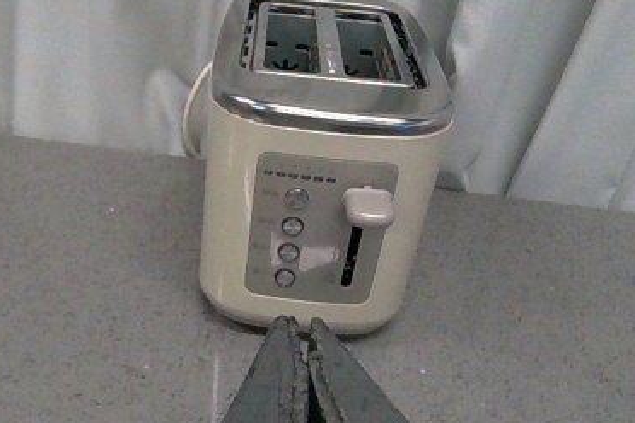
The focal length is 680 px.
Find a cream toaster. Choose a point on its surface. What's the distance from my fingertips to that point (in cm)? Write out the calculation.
Where the fingertips would meet: at (296, 338), depth ≈ 10.2 cm
Cream toaster: at (326, 103), depth ≈ 39.4 cm
Forward = object depth - fingertip depth = 39.4 - 10.2 = 29.2 cm
Right of the fingertips ≈ 4.7 cm
Down from the fingertips ≈ -8.3 cm
Distance = √(forward² + right² + down²) = √(29.2² + 4.7² + (-8.3)²) = 30.7 cm
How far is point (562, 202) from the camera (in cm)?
67.1
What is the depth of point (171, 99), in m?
0.666
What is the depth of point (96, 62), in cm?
64.8
